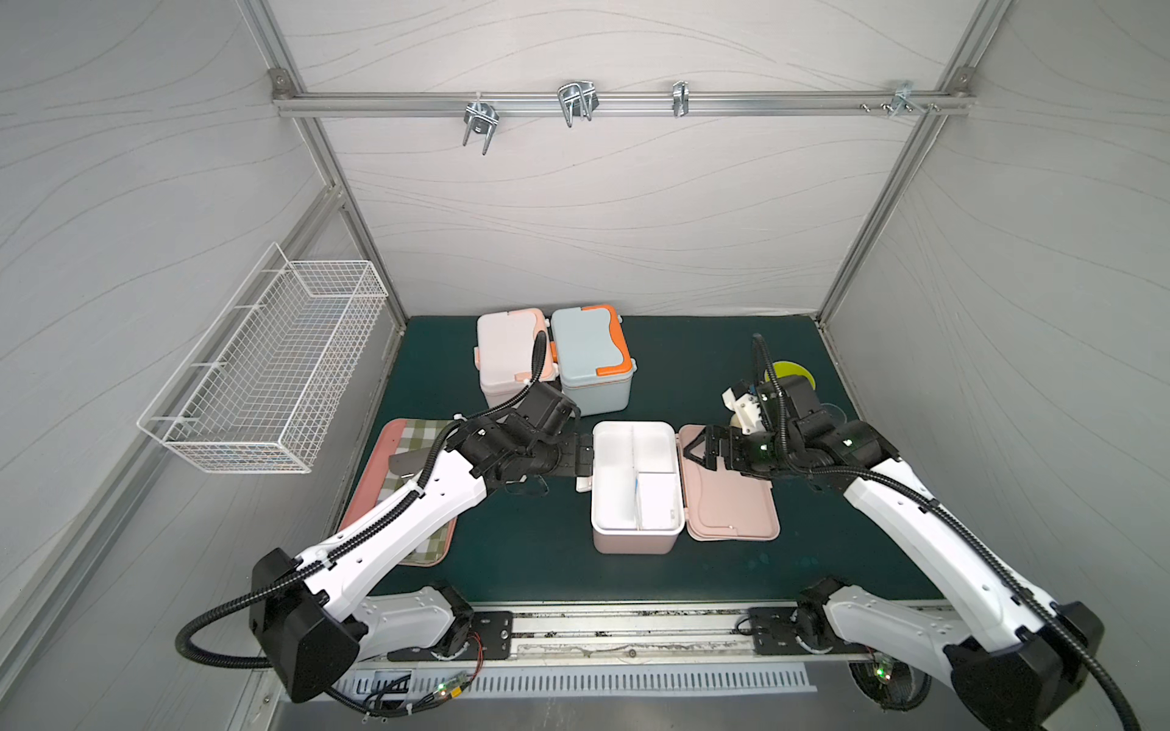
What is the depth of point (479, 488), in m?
0.493
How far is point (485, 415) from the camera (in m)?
0.581
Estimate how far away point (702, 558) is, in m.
0.838
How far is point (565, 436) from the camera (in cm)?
68.3
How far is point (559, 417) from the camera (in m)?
0.591
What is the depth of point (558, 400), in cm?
58.1
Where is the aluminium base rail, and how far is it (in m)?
(481, 633), 0.750 m
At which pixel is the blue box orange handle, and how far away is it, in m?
(599, 368), 0.933 m
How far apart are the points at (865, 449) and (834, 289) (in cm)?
79.6
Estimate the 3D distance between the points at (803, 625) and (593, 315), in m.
0.697
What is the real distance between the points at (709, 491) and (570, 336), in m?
0.433
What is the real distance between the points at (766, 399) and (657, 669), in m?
0.487
